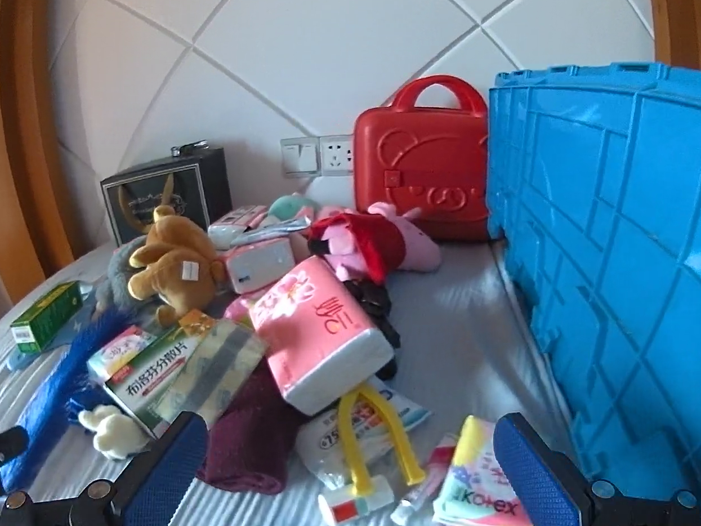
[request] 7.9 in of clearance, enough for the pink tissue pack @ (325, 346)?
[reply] Yes
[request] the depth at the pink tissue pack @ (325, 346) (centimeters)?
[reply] The pink tissue pack @ (325, 346) sits about 24.9 cm away.
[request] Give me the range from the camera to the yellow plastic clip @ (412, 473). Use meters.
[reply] Maybe 0.229 m.
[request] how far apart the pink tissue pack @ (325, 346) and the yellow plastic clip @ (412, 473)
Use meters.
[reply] They're about 0.113 m apart.
